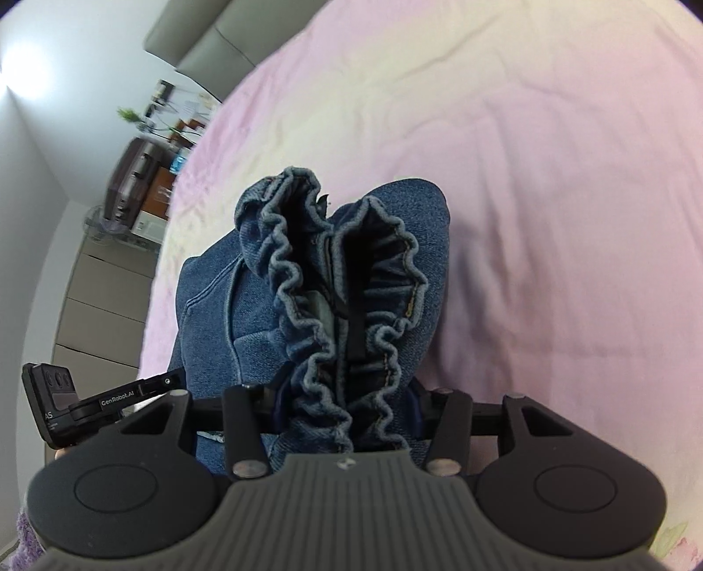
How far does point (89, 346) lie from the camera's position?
78.69 inches

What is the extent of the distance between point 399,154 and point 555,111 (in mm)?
137

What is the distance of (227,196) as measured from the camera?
21.36 inches

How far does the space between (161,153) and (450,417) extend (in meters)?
1.88

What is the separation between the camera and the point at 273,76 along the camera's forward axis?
0.52 m

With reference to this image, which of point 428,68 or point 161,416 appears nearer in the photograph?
point 161,416

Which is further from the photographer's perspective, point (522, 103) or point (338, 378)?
point (522, 103)

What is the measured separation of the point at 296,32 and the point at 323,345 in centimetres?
87.2

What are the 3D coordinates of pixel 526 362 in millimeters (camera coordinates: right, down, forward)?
(89, 34, 147)

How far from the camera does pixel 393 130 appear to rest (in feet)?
0.89

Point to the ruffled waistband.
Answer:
(308, 316)

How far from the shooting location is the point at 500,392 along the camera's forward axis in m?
0.15

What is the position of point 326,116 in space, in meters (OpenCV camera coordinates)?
(-0.032, -0.221, 0.362)

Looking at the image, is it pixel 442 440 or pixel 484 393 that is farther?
pixel 484 393

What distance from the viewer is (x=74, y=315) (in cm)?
191.7

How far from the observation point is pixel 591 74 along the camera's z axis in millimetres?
138

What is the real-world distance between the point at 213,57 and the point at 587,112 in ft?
3.52

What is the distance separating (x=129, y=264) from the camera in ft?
7.49
